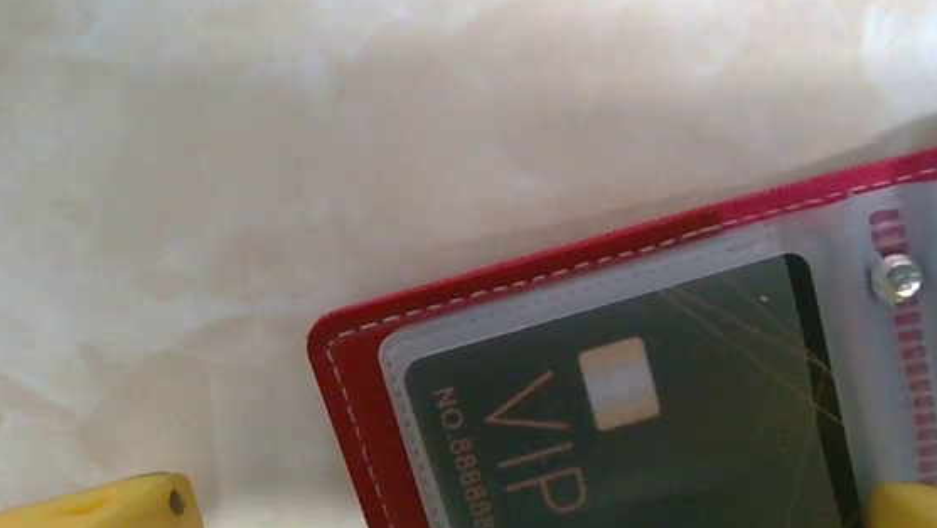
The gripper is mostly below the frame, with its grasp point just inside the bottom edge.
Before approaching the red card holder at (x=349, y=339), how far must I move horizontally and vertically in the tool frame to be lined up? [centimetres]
Left by 2.4 centimetres, then up by 2.5 centimetres
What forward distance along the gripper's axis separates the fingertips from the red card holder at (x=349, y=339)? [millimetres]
6 millimetres
